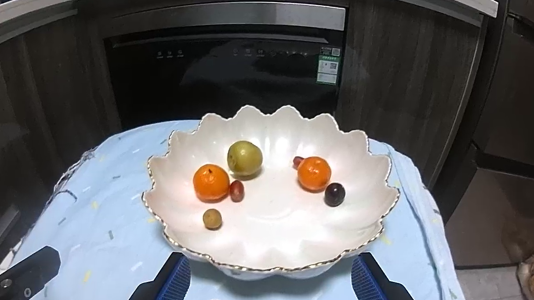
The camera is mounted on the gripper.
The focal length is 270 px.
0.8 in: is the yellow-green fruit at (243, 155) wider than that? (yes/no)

Yes

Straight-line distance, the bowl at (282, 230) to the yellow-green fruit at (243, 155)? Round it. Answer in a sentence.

The distance is about 4 in.

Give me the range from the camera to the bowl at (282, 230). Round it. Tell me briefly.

12 in from the camera.

